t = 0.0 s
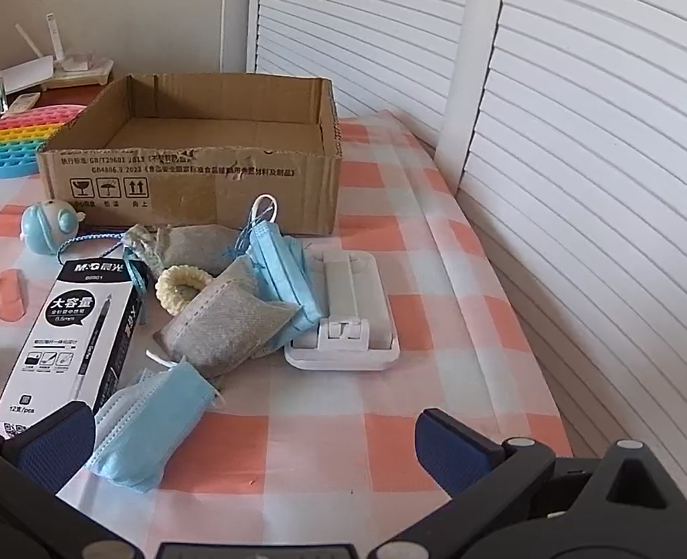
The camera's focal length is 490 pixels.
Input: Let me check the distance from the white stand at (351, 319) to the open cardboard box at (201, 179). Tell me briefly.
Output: My estimate is 17.1cm.
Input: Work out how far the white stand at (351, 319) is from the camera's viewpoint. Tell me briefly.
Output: It's 31.2cm away.
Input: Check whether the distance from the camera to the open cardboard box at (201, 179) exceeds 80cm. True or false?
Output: false
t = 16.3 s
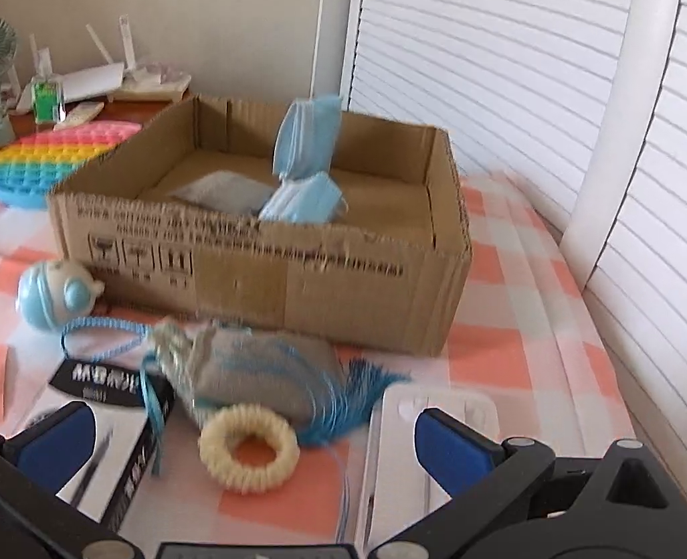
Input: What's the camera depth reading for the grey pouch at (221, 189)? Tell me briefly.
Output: Close to 37.0cm.
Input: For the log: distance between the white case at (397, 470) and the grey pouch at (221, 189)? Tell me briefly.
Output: The distance is about 24.9cm.
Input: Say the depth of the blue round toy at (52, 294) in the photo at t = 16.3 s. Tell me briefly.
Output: Estimated at 25.3cm.
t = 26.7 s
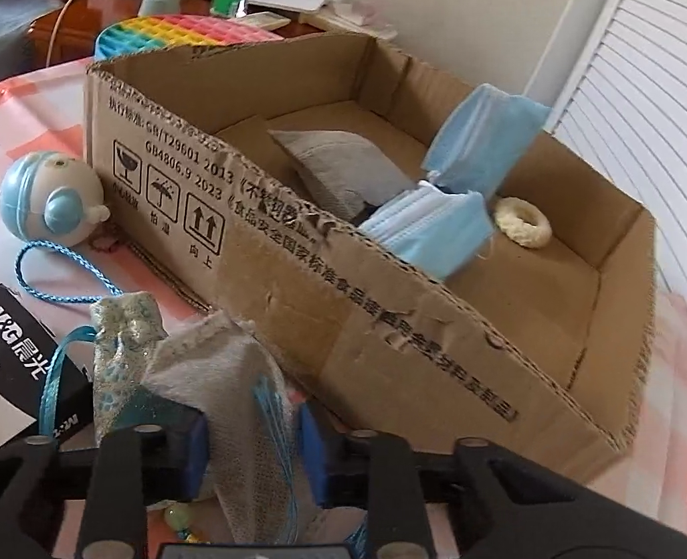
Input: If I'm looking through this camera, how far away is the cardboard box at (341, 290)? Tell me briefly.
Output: About 15.9cm from the camera.
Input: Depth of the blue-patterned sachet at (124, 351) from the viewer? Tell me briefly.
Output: It's about 15.0cm away.
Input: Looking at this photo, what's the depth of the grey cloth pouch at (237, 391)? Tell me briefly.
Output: The grey cloth pouch at (237, 391) sits about 12.9cm away.
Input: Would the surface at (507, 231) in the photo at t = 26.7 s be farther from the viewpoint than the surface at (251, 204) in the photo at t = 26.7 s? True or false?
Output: true
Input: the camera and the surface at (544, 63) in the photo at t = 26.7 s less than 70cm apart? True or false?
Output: false
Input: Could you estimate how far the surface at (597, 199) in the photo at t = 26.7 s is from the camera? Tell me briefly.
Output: Approximately 32.5cm.
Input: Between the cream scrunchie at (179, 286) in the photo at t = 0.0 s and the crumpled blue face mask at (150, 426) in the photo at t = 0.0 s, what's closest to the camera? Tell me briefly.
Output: The crumpled blue face mask.
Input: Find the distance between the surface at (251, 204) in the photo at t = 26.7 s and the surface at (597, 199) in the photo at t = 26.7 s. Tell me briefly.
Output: It comes to 27.2cm.
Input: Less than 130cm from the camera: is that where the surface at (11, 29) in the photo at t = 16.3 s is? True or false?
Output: true
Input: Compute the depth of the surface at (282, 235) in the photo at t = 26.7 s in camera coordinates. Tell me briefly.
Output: Depth: 16.3cm.
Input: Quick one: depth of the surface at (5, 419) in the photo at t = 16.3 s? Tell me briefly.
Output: 21.7cm or so.
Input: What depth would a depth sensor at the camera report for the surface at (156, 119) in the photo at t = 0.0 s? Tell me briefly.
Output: Somewhere near 57.2cm.
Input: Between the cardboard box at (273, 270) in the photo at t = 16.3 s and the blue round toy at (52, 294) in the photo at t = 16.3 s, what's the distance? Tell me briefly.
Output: About 13.1cm, straight-line.
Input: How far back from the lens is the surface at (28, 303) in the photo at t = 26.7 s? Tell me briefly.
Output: I'd estimate 18.2cm.
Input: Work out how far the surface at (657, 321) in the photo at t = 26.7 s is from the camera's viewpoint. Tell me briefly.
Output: It's 34.8cm away.
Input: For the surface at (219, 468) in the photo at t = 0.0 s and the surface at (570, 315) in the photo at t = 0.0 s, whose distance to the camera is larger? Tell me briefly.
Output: the surface at (570, 315) in the photo at t = 0.0 s
